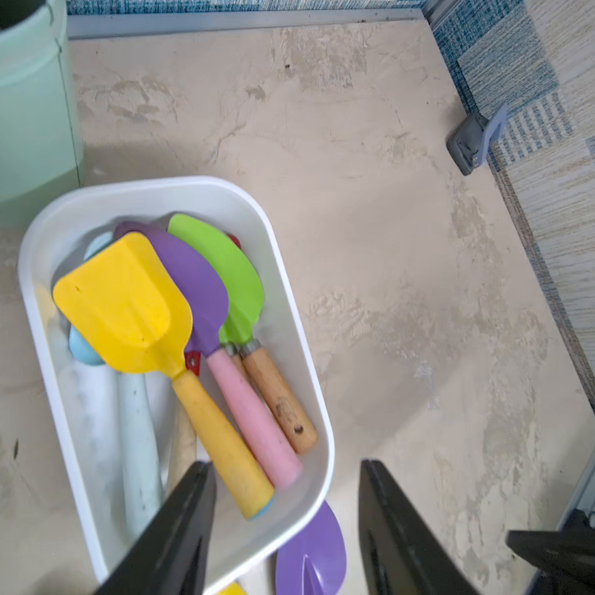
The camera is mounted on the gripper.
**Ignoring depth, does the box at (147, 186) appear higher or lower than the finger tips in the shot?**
higher

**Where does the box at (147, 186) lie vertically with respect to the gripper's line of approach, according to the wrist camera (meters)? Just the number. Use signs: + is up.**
0.044

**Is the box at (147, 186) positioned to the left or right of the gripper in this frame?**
left

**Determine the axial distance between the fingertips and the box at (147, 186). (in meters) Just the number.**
0.167

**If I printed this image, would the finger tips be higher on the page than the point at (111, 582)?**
yes

